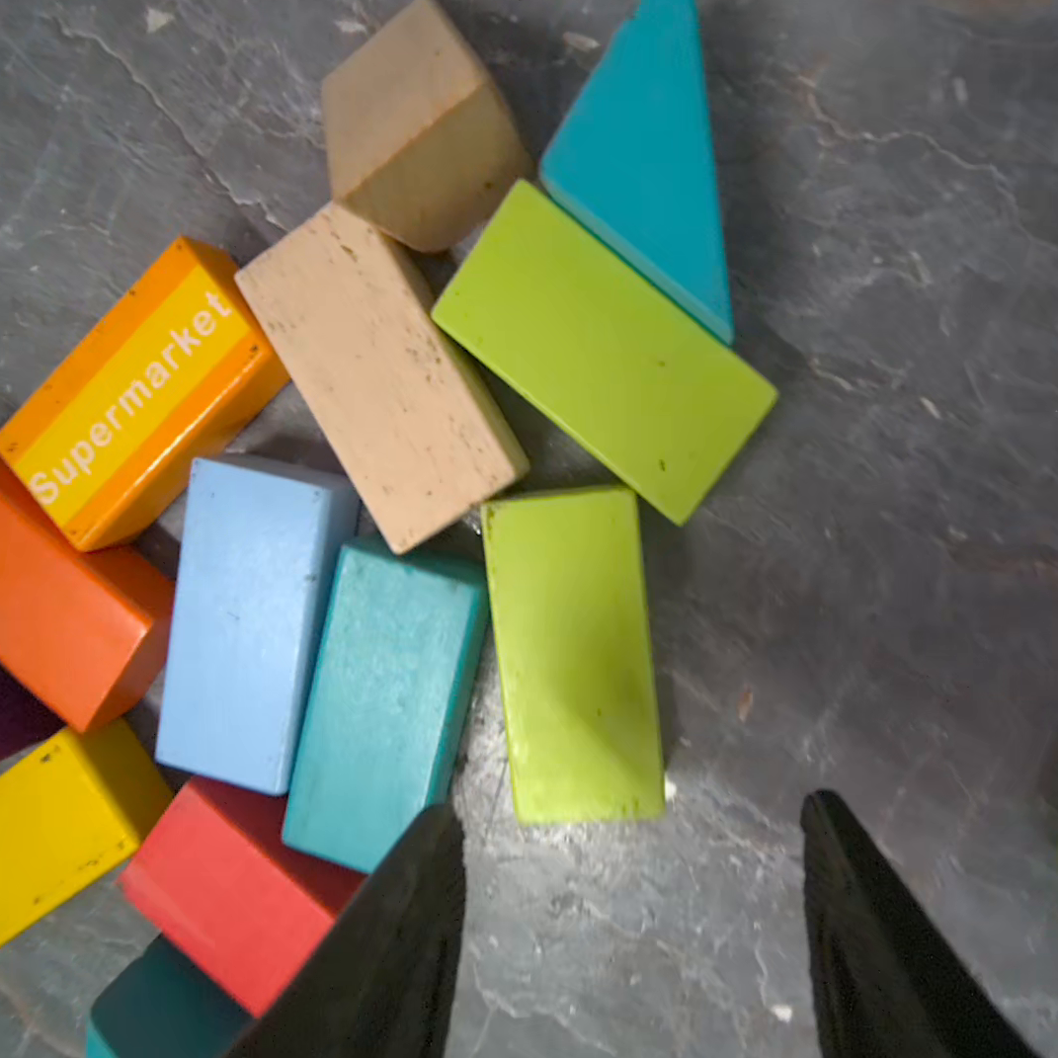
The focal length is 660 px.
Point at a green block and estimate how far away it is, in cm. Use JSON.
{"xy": [552, 311], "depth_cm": 12.2}
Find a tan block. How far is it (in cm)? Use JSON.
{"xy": [427, 154], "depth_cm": 10.4}
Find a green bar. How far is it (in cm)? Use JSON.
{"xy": [558, 541], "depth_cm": 12.6}
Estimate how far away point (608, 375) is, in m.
0.122
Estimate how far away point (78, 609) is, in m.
0.135
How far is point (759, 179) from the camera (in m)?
0.131
